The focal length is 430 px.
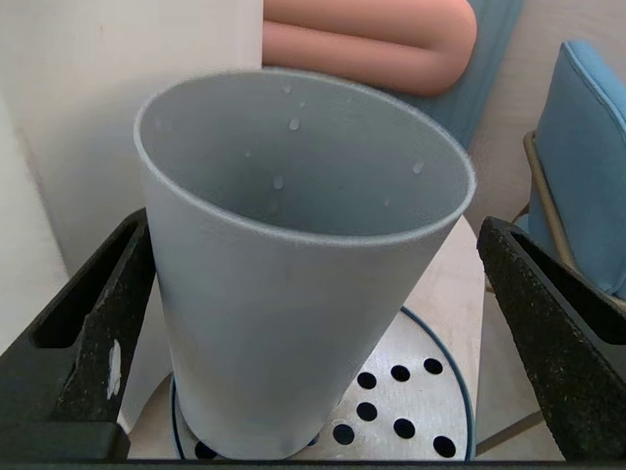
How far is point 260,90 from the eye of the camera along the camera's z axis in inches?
4.72

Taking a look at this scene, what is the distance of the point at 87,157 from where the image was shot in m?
0.109

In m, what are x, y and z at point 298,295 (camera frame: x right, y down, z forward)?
(-0.003, 0.012, 0.083)

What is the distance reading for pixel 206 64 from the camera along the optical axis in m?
0.130

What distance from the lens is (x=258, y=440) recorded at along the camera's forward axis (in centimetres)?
13.4

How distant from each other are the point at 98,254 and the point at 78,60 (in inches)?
1.82

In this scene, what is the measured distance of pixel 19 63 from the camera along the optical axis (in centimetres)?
8.9

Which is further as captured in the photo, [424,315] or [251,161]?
[424,315]

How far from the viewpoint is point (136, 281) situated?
0.100 metres

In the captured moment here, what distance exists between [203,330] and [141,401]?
0.110 metres

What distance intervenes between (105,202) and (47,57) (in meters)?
0.042

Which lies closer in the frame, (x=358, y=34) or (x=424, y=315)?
(x=424, y=315)

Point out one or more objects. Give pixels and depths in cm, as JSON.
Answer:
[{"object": "blue chair", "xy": [604, 189], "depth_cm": 61.8}, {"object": "cup", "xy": [285, 275], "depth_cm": 7.8}]

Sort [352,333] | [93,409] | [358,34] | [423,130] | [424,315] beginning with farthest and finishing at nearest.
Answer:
[358,34] > [424,315] > [423,130] > [352,333] > [93,409]

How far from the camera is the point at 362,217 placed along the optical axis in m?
0.145

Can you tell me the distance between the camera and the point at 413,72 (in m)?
0.977

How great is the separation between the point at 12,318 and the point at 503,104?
3.865ft

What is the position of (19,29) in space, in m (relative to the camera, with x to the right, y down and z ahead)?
(-0.062, -0.043, 0.085)
